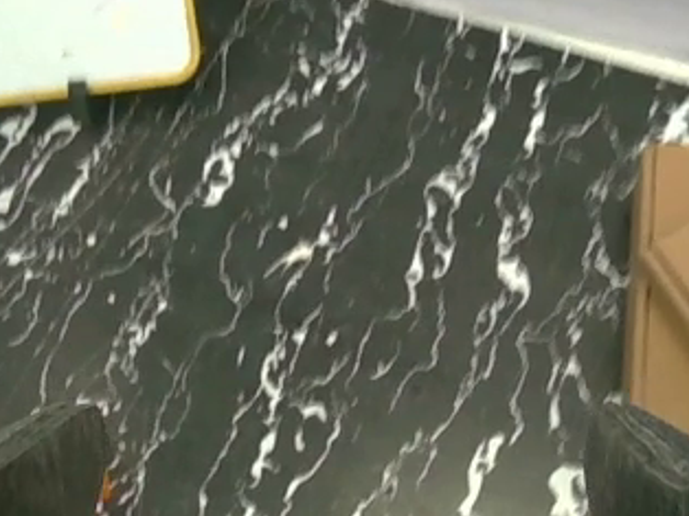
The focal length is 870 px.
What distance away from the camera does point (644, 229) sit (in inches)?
18.93

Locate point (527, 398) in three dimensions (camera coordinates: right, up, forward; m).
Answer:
(0.111, -0.085, 0.513)

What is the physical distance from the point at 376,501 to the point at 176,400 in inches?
5.69

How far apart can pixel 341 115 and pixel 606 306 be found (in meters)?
0.23

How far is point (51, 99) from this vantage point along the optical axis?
642mm

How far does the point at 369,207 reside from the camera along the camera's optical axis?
585 millimetres

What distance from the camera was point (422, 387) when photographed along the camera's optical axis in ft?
1.73

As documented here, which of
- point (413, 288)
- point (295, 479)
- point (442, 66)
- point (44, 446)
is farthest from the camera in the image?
point (442, 66)

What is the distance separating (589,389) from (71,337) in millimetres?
339

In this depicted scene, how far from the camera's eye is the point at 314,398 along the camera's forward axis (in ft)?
1.76

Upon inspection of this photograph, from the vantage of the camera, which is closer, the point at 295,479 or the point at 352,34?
the point at 295,479

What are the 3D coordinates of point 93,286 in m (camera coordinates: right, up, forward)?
(-0.170, -0.020, 0.596)

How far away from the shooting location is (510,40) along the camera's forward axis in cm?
62.1

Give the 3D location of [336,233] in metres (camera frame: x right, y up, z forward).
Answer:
(-0.005, 0.015, 0.581)

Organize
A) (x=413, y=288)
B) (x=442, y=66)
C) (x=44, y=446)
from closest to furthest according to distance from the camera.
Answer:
(x=44, y=446)
(x=413, y=288)
(x=442, y=66)

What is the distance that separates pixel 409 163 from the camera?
1.948 feet

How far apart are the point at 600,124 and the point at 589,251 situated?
0.10 meters

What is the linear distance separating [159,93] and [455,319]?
28.4 centimetres

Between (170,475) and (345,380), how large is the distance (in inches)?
4.84

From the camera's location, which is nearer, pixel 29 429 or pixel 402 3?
pixel 29 429

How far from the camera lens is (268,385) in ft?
1.79

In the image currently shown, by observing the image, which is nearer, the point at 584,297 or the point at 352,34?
the point at 584,297

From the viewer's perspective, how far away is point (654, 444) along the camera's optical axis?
4.61 inches
